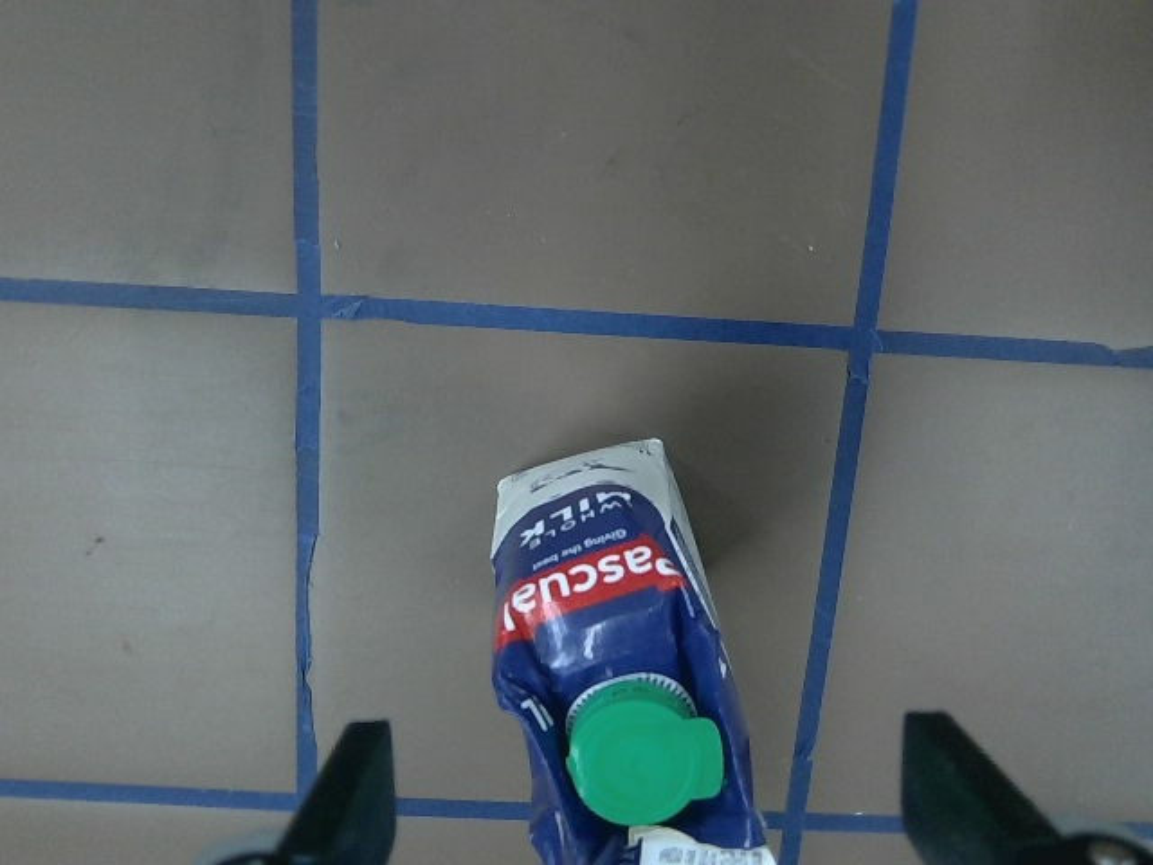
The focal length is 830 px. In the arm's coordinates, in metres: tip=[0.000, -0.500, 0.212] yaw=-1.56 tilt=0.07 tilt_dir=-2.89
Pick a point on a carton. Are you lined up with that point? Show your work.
Carton: pixel (595, 575)
Spot straight below the gripper: (628, 652)
Offset right in the picture ~ -0.007 m
Offset up in the picture ~ 0.015 m
Picture right, in the arm's axes = (cos(yaw), sin(yaw)) = (cos(-1.56), sin(-1.56)) = (0.011, -1.000)
Picture up, in the arm's axes = (-sin(yaw), cos(yaw)) = (1.000, 0.011)
Move = offset right * picture right + offset up * picture up = -0.007 * (0.011, -1.000) + 0.015 * (1.000, 0.011) = (0.015, 0.007) m
Target = tip + move = (0.000, -0.500) + (0.015, 0.007) = (0.015, -0.493) m
Distance to move = sqrt(0.015**2 + 0.007**2) = 0.017 m
Lined up (within 0.02 m)? 0.017 < 0.02, so yes
